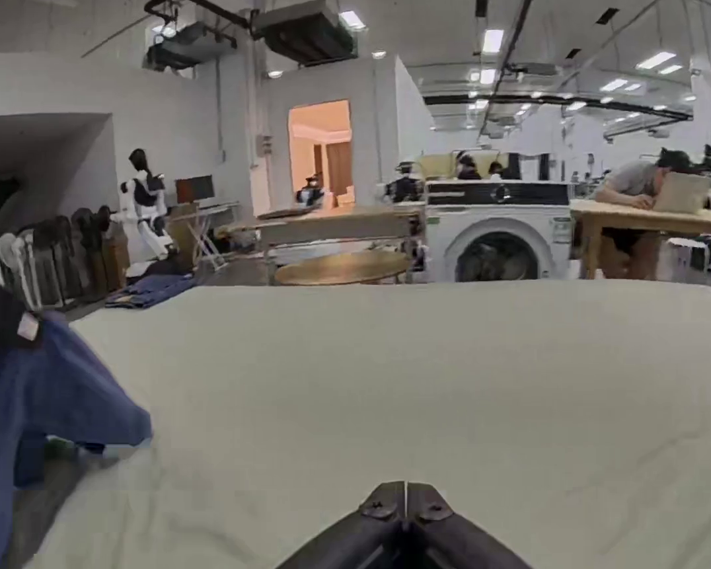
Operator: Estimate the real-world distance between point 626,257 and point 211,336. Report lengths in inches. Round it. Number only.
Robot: 83
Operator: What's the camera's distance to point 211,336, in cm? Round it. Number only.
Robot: 79
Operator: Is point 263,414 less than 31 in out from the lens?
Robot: Yes.
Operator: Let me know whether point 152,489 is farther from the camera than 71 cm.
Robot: No.
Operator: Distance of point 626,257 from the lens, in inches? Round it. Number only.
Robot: 69
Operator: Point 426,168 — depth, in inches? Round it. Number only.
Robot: 294
